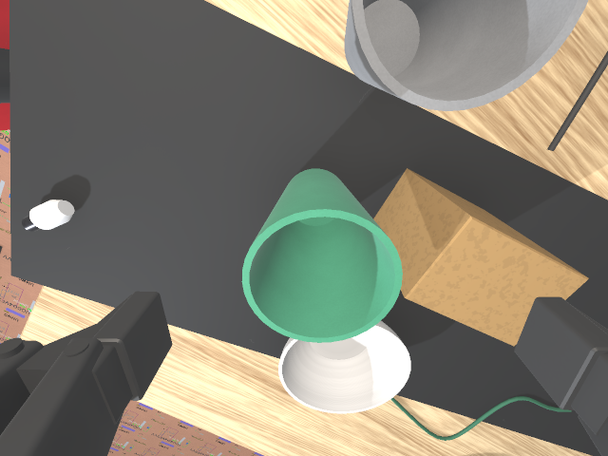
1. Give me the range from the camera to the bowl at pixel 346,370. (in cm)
Roughly 27.4 centimeters.
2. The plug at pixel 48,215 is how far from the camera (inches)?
Approximately 7.9 inches.
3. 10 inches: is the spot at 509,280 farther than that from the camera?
no
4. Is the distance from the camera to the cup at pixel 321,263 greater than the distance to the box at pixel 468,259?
yes
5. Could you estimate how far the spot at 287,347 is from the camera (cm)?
Around 22.2 centimeters.
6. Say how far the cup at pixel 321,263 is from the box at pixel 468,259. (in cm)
Estimated: 8.0 centimeters.
